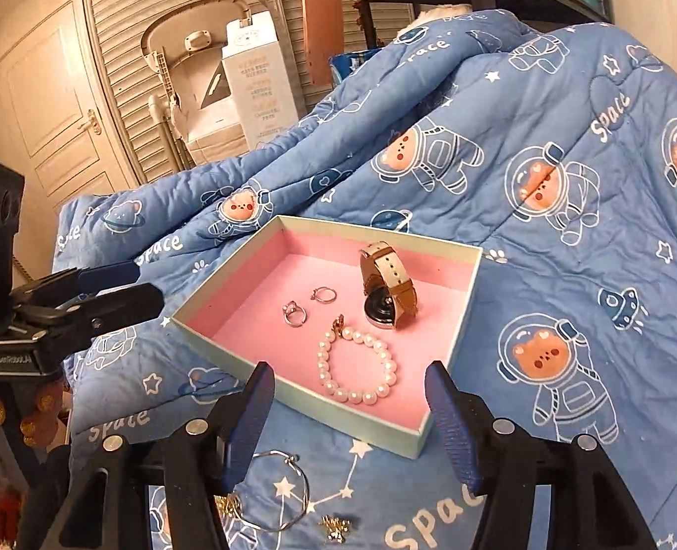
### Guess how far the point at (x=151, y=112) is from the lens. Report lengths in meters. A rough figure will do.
0.96 meters

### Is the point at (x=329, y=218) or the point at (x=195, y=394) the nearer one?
The point at (x=195, y=394)

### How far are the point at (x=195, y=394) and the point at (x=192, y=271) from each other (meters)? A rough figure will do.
0.16 meters

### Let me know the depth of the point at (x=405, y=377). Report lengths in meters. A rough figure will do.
0.20 meters

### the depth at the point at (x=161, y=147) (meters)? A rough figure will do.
1.15 meters

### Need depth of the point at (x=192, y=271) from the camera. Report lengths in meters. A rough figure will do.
0.33 meters

